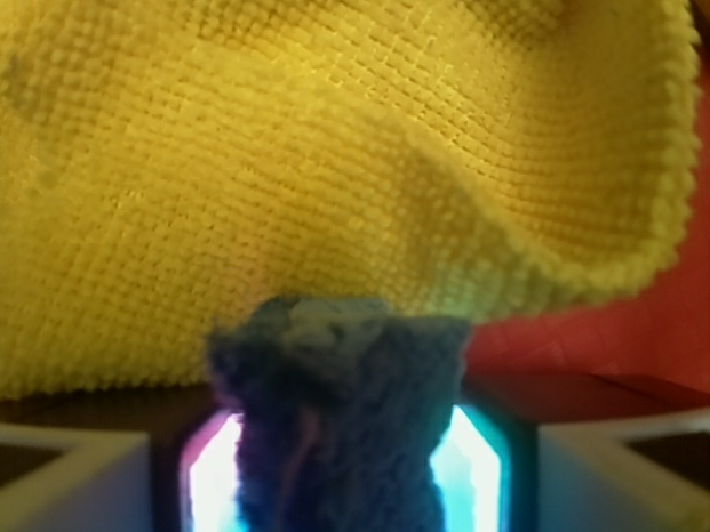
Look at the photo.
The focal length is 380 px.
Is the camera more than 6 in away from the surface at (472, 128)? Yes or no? no
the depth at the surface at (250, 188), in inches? 2.3
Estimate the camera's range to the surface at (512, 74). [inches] 2.6
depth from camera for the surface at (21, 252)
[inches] 2.0
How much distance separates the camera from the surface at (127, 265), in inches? 2.2
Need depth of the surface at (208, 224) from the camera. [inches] 2.3
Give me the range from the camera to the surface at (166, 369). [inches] 2.3
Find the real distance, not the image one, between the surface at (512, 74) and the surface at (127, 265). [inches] 2.8
